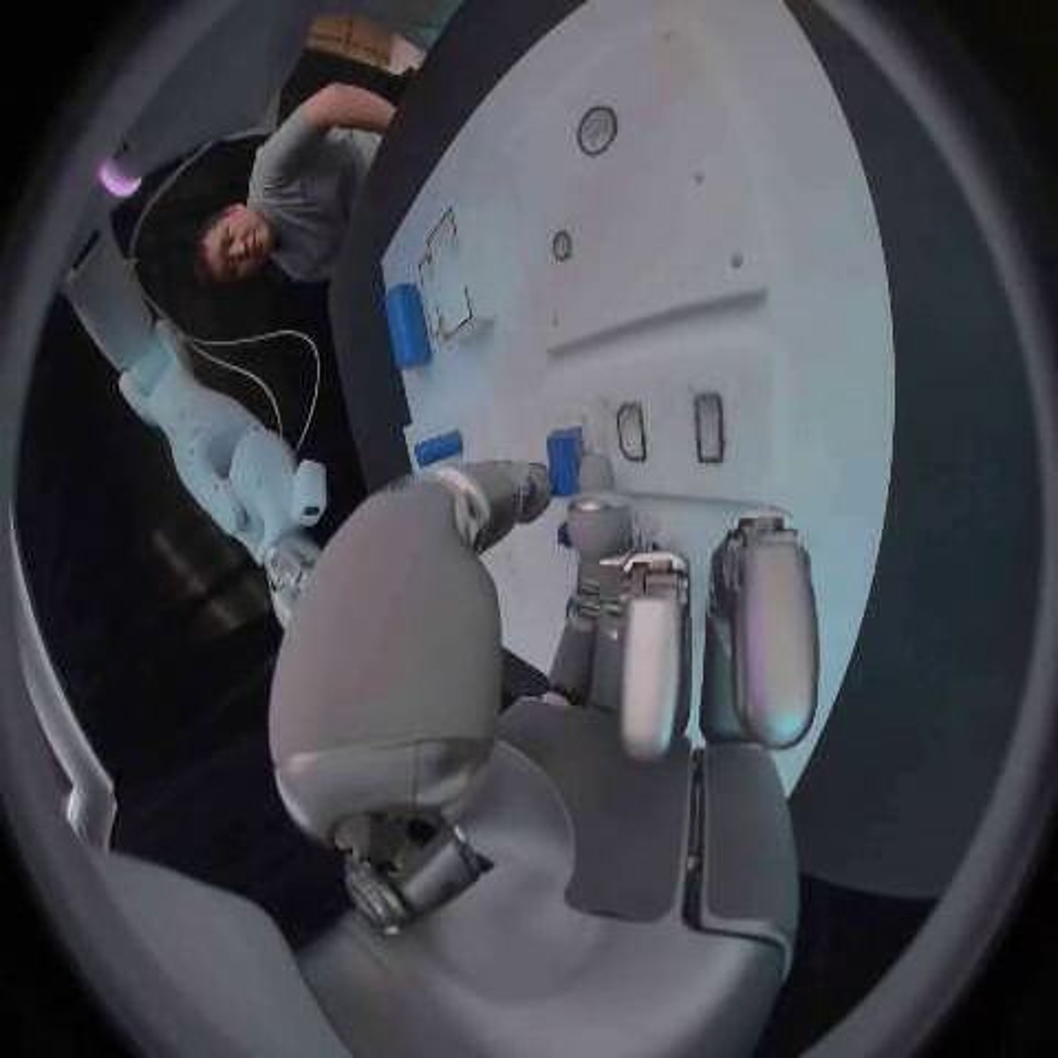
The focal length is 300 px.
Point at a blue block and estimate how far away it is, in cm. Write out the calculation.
Position in the image: (408, 336)
Edge pixels: (399, 285), (414, 365)
Apparent size = sqrt((414 - 399)^2 + (365 - 285)^2) = 81 px
True size: about 6.4 cm
Distance = focal length * true size / apparent size = 300 * 6.4 / 81 = 23.7 cm
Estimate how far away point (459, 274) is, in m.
0.168
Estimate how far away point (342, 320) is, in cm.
45.4
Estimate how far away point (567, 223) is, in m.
0.119
